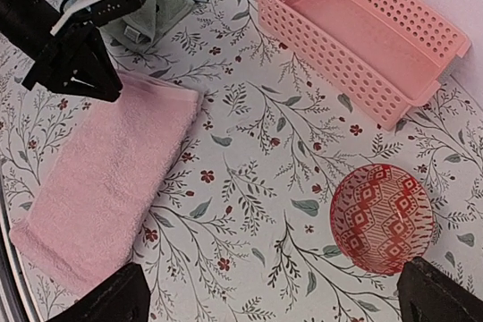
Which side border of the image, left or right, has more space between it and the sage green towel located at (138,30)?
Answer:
right
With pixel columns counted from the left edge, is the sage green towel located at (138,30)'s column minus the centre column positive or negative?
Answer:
negative
